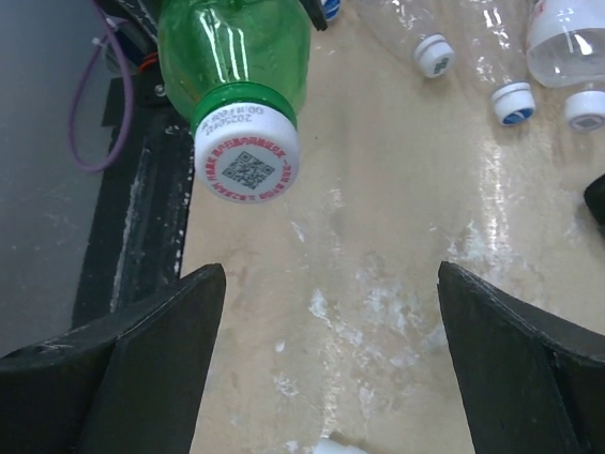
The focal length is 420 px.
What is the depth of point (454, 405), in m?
0.31
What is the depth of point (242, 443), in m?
0.34
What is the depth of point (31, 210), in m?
0.47
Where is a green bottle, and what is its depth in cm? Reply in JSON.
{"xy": [235, 24], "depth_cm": 13.1}
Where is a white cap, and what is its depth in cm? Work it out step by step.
Location: (244, 141)
Edges: (195, 153), (298, 153)
Size in pixels = 298 − 195 = 103 px
Actual size ≈ 2.8 cm
Depth = focal length × actual size ÷ size in pixels = 420 × 2.8 ÷ 103 = 11.4 cm
